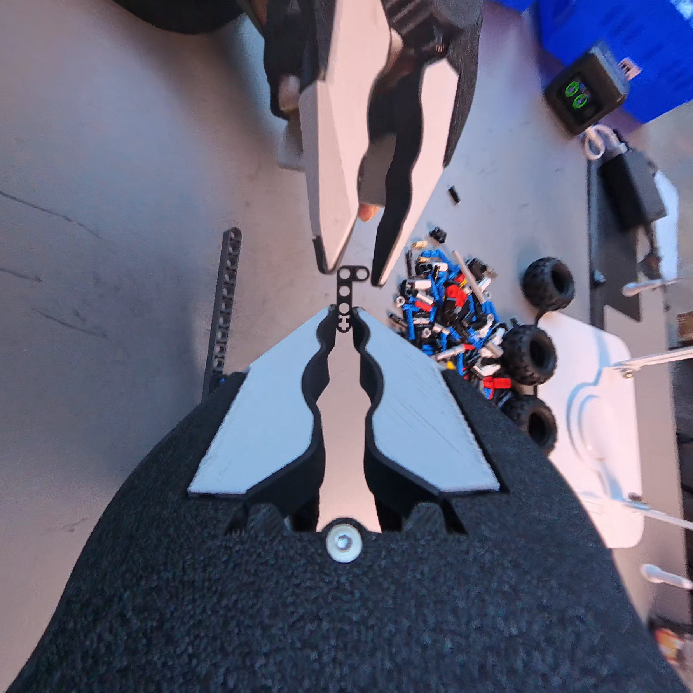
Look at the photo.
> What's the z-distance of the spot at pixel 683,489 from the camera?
Along the camera's viewing axis, the spot at pixel 683,489 is 153 centimetres out.
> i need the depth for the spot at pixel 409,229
The scene depth at the spot at pixel 409,229 is 14 centimetres.
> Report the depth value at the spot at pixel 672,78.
The distance from the camera to the spot at pixel 672,78 comes out to 44 centimetres.
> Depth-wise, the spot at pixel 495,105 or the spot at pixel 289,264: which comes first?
Looking at the spot at pixel 495,105 and the spot at pixel 289,264, what sits nearer the lens is the spot at pixel 289,264.
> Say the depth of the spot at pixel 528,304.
In this image, the depth of the spot at pixel 528,304 is roughly 32 centimetres.
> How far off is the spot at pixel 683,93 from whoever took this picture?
The estimated depth of the spot at pixel 683,93 from the camera is 46 centimetres.
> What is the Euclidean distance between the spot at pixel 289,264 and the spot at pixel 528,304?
The distance from the spot at pixel 289,264 to the spot at pixel 528,304 is 25 centimetres.
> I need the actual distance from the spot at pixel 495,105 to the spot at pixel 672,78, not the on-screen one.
The distance of the spot at pixel 495,105 from the spot at pixel 672,78 is about 33 centimetres.
